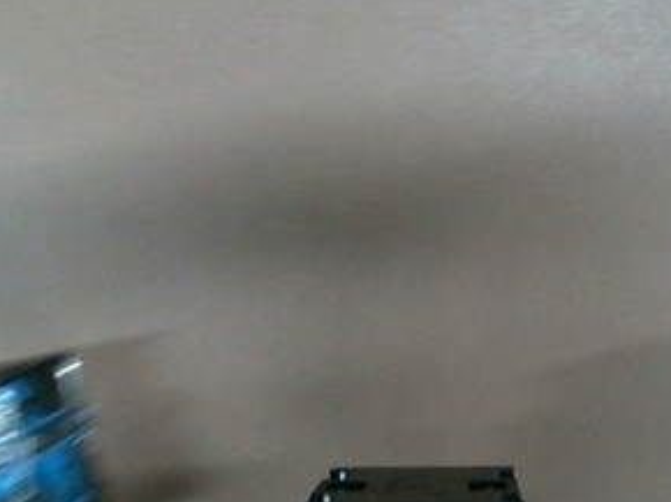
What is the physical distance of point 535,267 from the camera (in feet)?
0.616

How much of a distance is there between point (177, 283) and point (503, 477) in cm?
9.4

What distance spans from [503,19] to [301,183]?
5.5 centimetres

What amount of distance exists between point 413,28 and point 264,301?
0.067 metres

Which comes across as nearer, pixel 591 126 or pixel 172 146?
pixel 591 126

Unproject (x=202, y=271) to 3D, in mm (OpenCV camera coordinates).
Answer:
(-28, 5, 204)

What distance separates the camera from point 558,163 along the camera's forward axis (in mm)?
183

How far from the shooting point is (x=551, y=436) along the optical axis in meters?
0.194

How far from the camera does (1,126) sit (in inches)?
8.16

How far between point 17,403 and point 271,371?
0.173 feet

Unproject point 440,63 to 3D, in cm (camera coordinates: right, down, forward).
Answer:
(2.2, -3.9, 18.4)

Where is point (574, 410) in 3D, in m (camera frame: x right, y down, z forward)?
(0.053, 0.035, 0.191)

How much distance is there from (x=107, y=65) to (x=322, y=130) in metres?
0.048

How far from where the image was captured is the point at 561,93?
18.0 cm

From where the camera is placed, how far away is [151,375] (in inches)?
8.33

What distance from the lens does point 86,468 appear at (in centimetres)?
21.5

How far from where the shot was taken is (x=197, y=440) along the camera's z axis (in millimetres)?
212

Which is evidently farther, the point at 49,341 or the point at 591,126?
the point at 49,341

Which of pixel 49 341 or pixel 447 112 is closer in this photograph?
pixel 447 112

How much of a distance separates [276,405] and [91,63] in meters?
0.084

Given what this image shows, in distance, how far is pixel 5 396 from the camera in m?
0.199
